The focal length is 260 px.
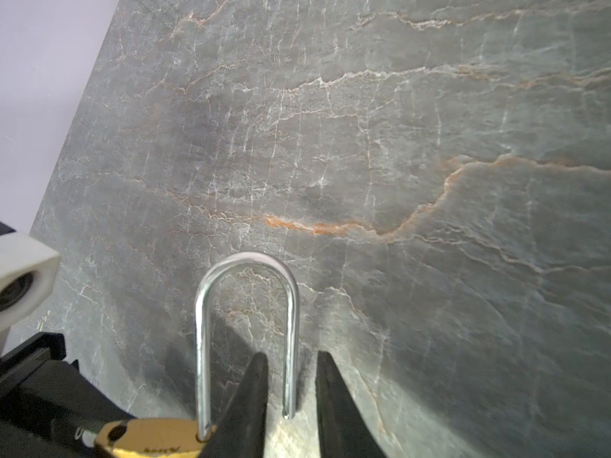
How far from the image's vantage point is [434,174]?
0.393ft

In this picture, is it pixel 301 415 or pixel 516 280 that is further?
pixel 301 415

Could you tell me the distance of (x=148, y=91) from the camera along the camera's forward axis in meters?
0.259

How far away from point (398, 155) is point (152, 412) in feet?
0.737

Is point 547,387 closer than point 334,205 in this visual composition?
Yes

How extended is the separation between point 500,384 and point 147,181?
0.274m

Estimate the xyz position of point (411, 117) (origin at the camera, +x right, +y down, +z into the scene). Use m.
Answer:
(0.052, -0.052, 0.128)

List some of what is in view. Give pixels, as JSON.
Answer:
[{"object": "shackle", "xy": [250, 257]}]

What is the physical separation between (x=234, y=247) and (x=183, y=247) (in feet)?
0.174

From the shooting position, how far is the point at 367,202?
0.132 m

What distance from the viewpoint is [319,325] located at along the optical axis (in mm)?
133

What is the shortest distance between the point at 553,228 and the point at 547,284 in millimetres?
19

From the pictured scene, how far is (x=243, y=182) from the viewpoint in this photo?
0.571 ft

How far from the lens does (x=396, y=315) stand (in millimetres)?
118

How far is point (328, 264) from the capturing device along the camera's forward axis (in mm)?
136

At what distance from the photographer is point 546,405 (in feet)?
0.305

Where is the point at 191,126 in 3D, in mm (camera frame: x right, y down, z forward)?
(-99, -84, 214)
